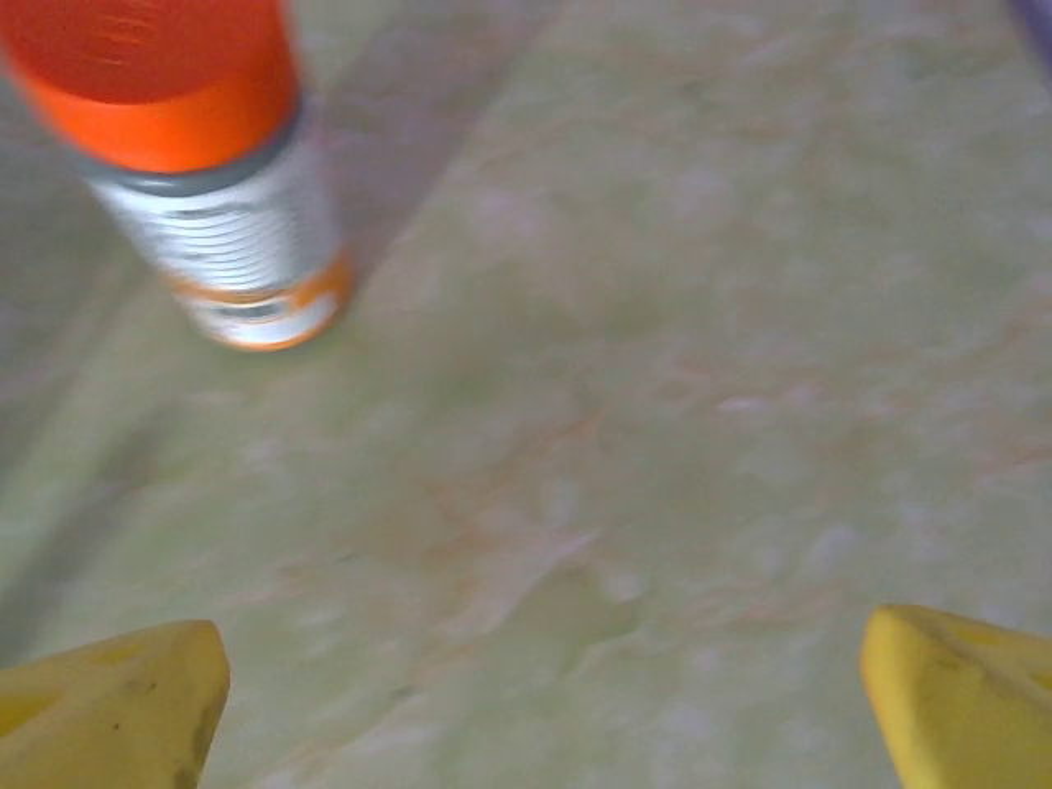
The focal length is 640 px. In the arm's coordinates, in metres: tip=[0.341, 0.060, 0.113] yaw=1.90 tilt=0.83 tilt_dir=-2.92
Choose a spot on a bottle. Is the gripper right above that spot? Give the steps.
Bottle: pixel (216, 183)
Going straight down, the gripper lands at: (500, 652)
Gap right in the image ~ -0.065 m
Gap up in the image ~ 0.090 m
Image right, in the arm's axes = (cos(yaw), sin(yaw)) = (cos(1.90), sin(1.90)) = (-0.323, 0.946)
Image up, in the arm's axes = (-sin(yaw), cos(yaw)) = (-0.946, -0.323)
Move = gap right * image right + gap up * image up = -0.065 * (-0.323, 0.946) + 0.090 * (-0.946, -0.323) = (-0.064, -0.091) m
Target = tip + move = (0.341, 0.060) + (-0.064, -0.091) = (0.277, -0.031) m
Length of the move = sqrt((-0.064)**2 + (-0.091)**2) = 0.111 m
Lined up (within 0.02 m)? 0.111 >= 0.02, so no
